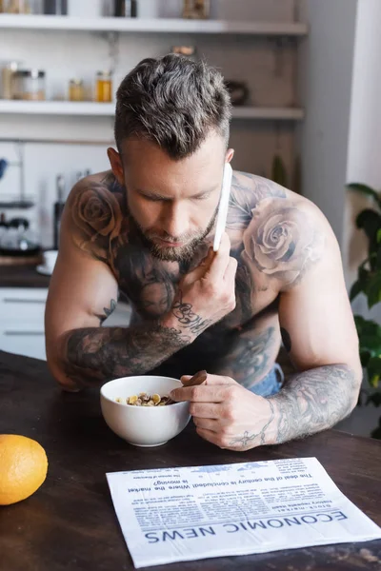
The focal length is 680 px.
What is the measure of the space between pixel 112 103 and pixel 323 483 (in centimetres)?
207

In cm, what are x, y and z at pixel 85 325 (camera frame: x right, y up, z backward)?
(-20, -8, -132)

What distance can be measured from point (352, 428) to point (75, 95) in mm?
1642

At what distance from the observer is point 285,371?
2.17 m

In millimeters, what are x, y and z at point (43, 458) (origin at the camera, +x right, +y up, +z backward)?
(-183, -214, -849)

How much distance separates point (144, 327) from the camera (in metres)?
1.21

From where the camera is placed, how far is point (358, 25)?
2.00 metres

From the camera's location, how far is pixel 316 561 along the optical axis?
28.5 inches

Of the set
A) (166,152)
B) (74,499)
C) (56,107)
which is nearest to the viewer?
(74,499)

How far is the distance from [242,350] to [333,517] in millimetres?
605

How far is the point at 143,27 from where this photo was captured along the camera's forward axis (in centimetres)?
259

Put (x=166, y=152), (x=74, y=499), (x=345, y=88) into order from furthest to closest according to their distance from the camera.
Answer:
1. (x=345, y=88)
2. (x=166, y=152)
3. (x=74, y=499)

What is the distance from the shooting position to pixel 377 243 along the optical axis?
1.99 m

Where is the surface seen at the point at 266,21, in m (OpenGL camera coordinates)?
(0.31, 1.07, -2.77)

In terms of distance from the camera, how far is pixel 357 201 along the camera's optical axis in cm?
210

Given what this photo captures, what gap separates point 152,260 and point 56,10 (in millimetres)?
1683

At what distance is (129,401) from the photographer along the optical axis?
103cm

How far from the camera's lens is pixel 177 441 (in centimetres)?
101

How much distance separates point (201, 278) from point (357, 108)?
114cm

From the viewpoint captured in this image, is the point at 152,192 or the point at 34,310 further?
the point at 34,310

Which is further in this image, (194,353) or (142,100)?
(194,353)

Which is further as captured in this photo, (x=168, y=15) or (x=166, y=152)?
(x=168, y=15)

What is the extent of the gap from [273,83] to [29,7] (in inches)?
40.2
